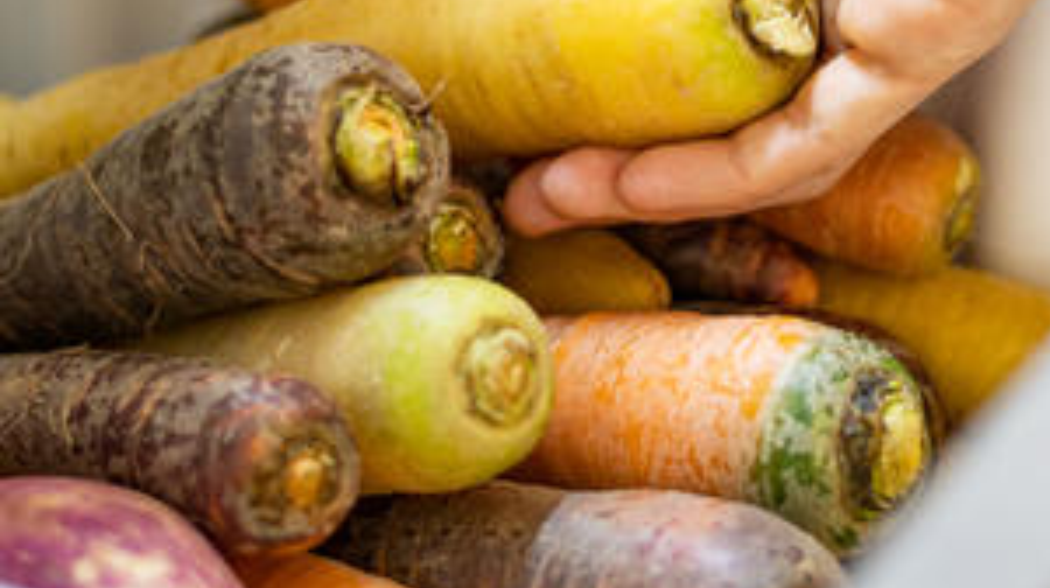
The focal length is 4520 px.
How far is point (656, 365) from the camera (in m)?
1.086
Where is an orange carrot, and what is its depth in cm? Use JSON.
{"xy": [736, 414], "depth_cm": 106.7}
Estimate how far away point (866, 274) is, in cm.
116.3
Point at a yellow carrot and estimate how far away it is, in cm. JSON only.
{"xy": [400, 372], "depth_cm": 101.7}
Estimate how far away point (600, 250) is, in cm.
114.2
